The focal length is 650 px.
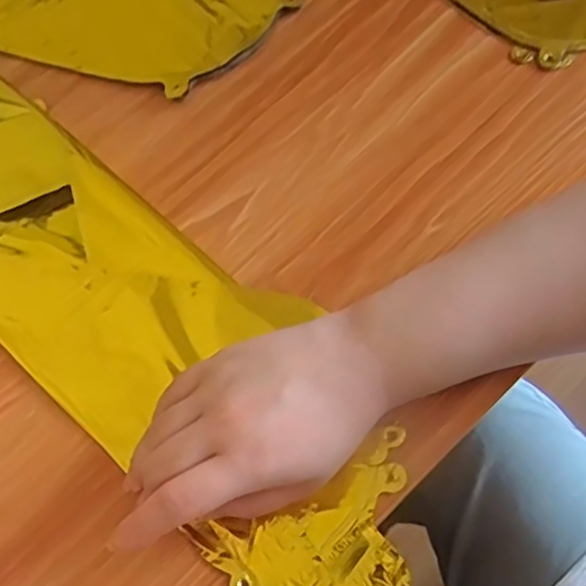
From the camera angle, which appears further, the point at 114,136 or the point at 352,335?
the point at 114,136

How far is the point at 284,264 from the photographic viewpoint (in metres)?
0.406

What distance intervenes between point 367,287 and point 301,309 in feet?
0.144

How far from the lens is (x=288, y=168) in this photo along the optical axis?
43.2 centimetres

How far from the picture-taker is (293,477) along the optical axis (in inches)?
12.09

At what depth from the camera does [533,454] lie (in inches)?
21.56

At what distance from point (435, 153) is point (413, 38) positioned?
0.087 m

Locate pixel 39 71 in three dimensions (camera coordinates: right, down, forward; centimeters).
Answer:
(-17.2, -15.0, 47.8)

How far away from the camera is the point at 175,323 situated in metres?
0.389

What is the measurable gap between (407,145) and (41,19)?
279 millimetres

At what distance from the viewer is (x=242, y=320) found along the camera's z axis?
385 millimetres

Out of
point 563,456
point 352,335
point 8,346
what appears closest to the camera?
point 352,335

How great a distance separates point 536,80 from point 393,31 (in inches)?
4.00

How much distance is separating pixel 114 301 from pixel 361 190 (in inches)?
6.64

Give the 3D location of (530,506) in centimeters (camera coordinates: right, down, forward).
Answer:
(19.9, 17.8, 52.0)

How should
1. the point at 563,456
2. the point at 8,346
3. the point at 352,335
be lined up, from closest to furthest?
the point at 352,335 < the point at 8,346 < the point at 563,456

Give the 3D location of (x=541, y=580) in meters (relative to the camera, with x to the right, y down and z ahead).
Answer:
(0.207, 0.239, 0.511)

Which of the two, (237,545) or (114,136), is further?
(114,136)

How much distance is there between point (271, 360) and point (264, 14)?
0.270m

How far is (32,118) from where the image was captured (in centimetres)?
45.6

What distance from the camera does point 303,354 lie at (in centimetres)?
32.3

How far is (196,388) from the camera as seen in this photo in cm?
32.7

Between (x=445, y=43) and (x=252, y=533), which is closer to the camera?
(x=252, y=533)
